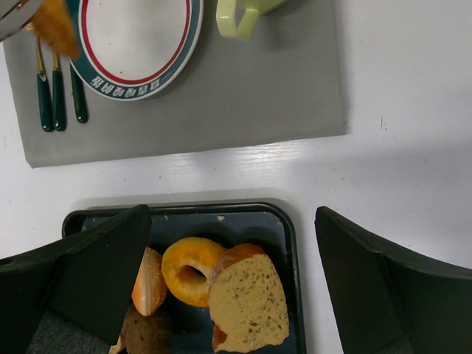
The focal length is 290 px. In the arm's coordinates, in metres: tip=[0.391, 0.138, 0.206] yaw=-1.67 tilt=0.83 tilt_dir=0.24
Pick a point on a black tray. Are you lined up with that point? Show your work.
Black tray: pixel (262, 225)
Spot straight below the gripper: (296, 176)
Error right in the picture ~ -0.038 m
Error up in the picture ~ -0.059 m
Picture right, in the arm's axes = (cos(yaw), sin(yaw)) = (cos(-1.67), sin(-1.67)) = (-0.099, -0.995)
Picture up, in the arm's axes = (-sin(yaw), cos(yaw)) = (0.995, -0.099)
Move = error right * picture right + error up * picture up = -0.038 * (-0.099, -0.995) + (-0.059) * (0.995, -0.099) = (-0.055, 0.044) m
Target = tip + move = (0.391, 0.138) + (-0.055, 0.044) = (0.336, 0.182) m
Length of the move = sqrt((-0.055)**2 + 0.044**2) = 0.070 m
Lined up (within 0.02 m)? 0.070 >= 0.02, so no
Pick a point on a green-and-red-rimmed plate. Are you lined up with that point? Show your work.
Green-and-red-rimmed plate: pixel (136, 43)
Spot straight below the gripper: (296, 176)
Error right in the picture ~ -0.195 m
Error up in the picture ~ 0.159 m
Picture right, in the arm's axes = (cos(yaw), sin(yaw)) = (cos(-1.67), sin(-1.67)) = (-0.099, -0.995)
Picture up, in the arm's axes = (-sin(yaw), cos(yaw)) = (0.995, -0.099)
Move = error right * picture right + error up * picture up = -0.195 * (-0.099, -0.995) + 0.159 * (0.995, -0.099) = (0.178, 0.178) m
Target = tip + move = (0.391, 0.138) + (0.178, 0.178) = (0.569, 0.316) m
Length of the move = sqrt(0.178**2 + 0.178**2) = 0.252 m
Lined up (within 0.02 m)? 0.252 >= 0.02, so no
